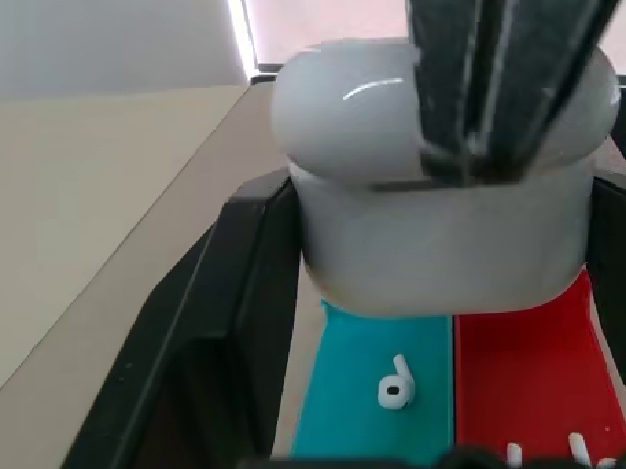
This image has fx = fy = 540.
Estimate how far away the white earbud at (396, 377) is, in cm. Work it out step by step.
Physical size ≈ 2.5 cm
Endpoints: (396, 355), (396, 409)
Size in pixels = 409 − 355 = 54 px
Depth = focal length × physical size / size in pixels = 540 × 2.5 / 54 = 25.0 cm
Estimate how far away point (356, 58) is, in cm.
7.8
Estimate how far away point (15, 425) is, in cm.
26.8
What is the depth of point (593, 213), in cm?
9.3
